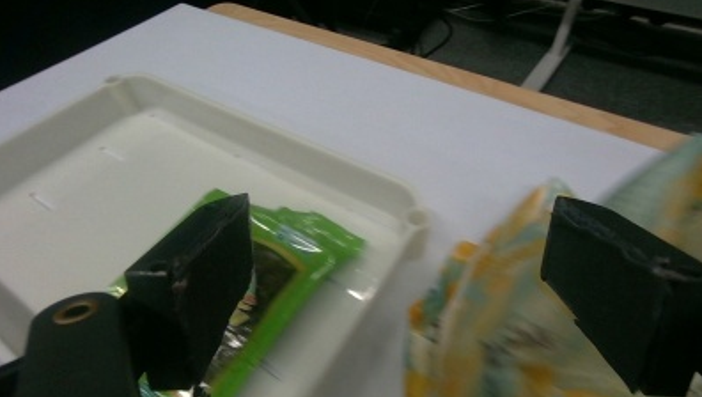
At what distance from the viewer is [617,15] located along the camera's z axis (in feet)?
5.421

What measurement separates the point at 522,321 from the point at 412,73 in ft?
1.100

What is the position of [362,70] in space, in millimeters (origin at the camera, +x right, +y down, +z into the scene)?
(13, -138, 413)

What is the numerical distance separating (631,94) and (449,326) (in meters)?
1.605

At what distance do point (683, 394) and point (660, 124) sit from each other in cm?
157.4

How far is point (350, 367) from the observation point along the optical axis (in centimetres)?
21.8

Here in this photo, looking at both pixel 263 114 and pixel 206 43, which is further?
pixel 206 43

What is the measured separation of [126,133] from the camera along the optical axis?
363 mm

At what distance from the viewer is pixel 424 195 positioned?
29.6 cm

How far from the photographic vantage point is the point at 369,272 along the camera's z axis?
0.253 m

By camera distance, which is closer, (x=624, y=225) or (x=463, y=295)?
(x=624, y=225)

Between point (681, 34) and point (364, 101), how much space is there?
1934 millimetres

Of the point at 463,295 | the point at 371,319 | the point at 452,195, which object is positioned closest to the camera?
the point at 463,295

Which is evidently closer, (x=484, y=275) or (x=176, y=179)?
(x=484, y=275)

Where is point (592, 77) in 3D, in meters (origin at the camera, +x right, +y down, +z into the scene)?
(0.932, -0.468, 1.454)

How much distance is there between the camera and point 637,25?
1656 mm

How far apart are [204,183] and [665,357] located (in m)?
0.308

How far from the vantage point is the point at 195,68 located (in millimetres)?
434

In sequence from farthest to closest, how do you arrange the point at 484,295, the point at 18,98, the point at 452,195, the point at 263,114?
1. the point at 18,98
2. the point at 263,114
3. the point at 452,195
4. the point at 484,295

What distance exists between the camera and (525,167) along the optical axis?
1.014 feet

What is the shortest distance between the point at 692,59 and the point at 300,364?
1.970 metres

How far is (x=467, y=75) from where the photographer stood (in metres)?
0.436

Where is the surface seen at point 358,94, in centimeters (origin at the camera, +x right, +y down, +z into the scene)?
(0.8, -10.3, 38.4)
